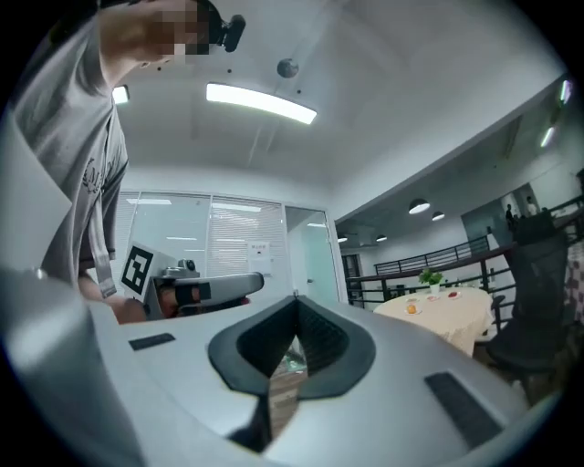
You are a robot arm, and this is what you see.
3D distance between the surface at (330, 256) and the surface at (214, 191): 2.28 m
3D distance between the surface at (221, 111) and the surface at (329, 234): 2.91 m
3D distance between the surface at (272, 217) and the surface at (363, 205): 1.54 m
